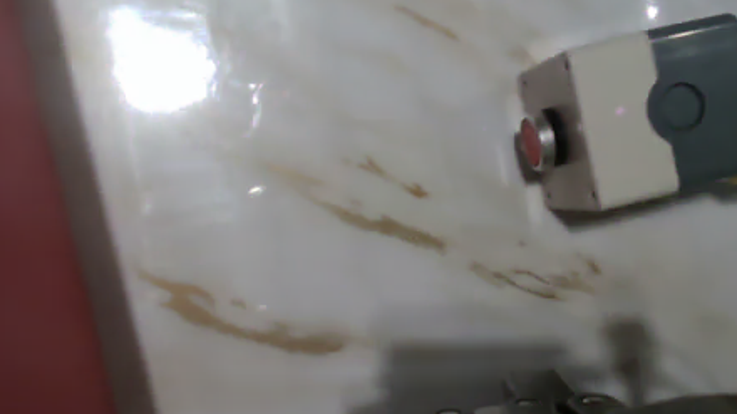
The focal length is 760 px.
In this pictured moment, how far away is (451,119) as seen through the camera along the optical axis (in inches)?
15.80

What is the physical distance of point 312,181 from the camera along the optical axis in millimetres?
394

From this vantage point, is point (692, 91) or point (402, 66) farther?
point (402, 66)

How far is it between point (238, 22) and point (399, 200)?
12.2 centimetres

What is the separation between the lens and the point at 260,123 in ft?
1.279

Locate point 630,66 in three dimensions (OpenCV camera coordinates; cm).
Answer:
(11.7, -6.3, 33.4)

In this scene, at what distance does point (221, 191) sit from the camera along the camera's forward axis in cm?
38.8

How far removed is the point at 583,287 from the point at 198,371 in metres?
0.210

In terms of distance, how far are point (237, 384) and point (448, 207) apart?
14.3 cm

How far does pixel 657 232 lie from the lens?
417 mm

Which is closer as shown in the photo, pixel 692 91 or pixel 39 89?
pixel 692 91

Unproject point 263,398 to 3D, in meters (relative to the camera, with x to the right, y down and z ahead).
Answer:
(-0.054, 0.099, 0.394)

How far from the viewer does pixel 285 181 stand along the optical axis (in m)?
0.392

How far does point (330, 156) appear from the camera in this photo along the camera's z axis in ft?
1.295

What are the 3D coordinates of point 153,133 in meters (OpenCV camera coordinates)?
(-0.107, -0.037, 0.384)

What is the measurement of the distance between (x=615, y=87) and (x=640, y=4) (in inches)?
4.14

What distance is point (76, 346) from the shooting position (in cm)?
34.7

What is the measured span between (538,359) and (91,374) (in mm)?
228

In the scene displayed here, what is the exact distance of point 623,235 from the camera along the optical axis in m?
0.415

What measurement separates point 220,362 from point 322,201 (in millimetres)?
97

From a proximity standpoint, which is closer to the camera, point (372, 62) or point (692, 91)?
point (692, 91)
